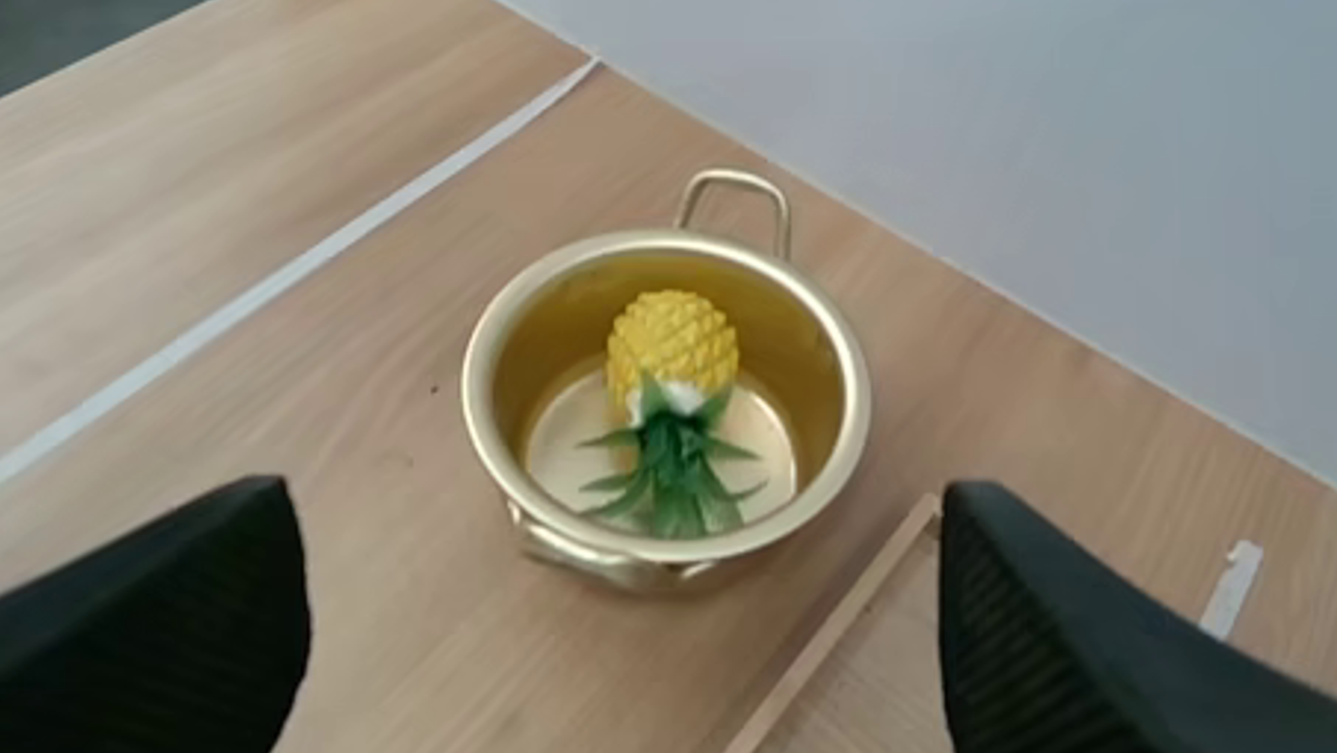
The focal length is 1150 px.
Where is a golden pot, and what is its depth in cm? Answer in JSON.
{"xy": [538, 349], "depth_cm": 51.2}
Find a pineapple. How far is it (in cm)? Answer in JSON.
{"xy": [674, 344], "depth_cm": 49.5}
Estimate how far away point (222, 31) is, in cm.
69.8
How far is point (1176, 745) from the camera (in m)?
0.066
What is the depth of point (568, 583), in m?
0.475
